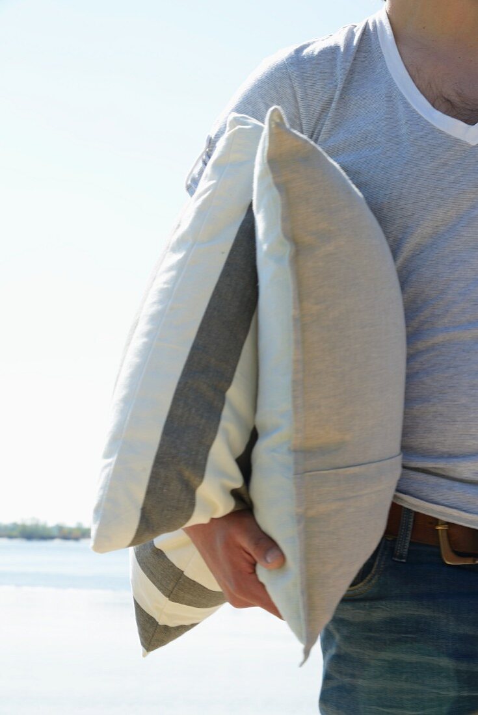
Quick one: depth of the belt loop, in inches? Leave out the unit.
45
how far away is the striped cushion near (x=322, y=377) from the camera in this shot
[inches] Leave out the unit.
40
Depth of the surface at (x=470, y=265) from the viewer, in inches? Leave out the unit.
45
What distance is the surface at (x=212, y=292) from the camera at, in inches? Leave out the unit.
41
Please compute the straight-line distance between the striped cushion near (x=322, y=377) and the belt loop near (x=404, y=534). [inches] Leave out the unit.
9
